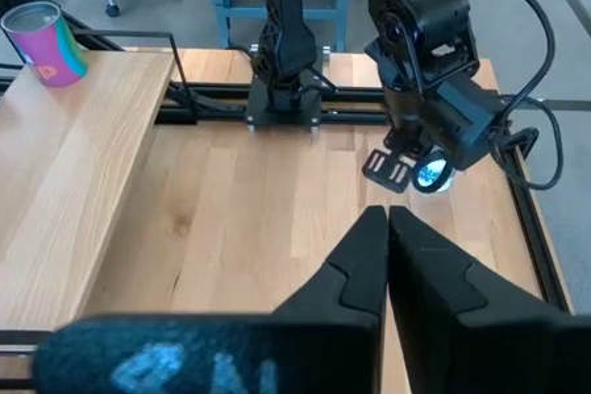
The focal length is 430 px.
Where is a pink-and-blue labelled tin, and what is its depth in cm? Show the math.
Location: (33, 24)
Edges: (24, 58), (69, 28)
Size in pixels = √((69 − 24)² + (58 − 28)²) = 54 px
Actual size ≈ 6.5 cm
Distance = focal length × actual size ÷ size in pixels = 430 × 6.5 ÷ 54 = 51.8 cm
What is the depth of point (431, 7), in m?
0.36
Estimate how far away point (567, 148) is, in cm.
188.3
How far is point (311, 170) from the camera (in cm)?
67.9
